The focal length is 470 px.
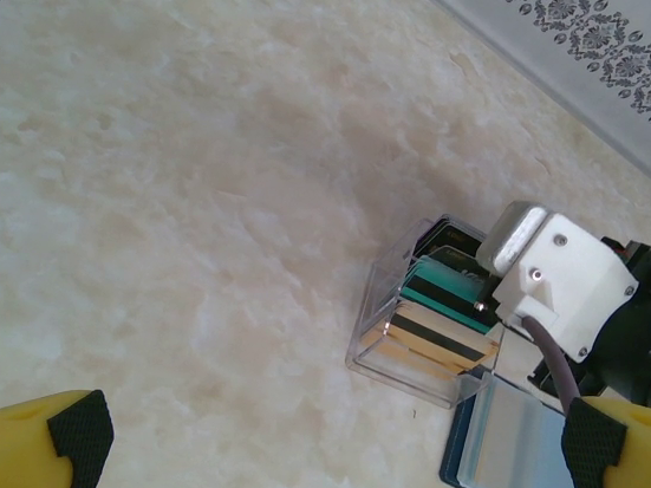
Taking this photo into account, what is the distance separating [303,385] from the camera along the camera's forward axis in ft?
1.134

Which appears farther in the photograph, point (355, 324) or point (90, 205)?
point (355, 324)

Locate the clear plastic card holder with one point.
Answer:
[370,314]

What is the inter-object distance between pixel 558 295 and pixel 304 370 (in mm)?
192

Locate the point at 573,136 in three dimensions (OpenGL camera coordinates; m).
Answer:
(0.323, 0.140, -0.596)

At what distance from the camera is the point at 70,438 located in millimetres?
82

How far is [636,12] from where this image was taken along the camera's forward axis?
0.524 meters

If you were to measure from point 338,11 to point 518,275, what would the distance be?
38.1 cm

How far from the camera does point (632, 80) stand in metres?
0.587

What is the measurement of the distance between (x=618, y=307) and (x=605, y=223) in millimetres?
379

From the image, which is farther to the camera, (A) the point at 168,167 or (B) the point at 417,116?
(B) the point at 417,116

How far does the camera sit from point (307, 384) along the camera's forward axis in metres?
0.347

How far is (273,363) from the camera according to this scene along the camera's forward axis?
34.2 cm

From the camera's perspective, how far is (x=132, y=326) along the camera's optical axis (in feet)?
1.020

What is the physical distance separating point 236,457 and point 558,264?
0.773 ft

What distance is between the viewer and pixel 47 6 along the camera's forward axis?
0.359m

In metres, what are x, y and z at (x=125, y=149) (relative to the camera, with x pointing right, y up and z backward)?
(-0.149, 0.070, -0.348)

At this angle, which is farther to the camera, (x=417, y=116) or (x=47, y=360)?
(x=417, y=116)
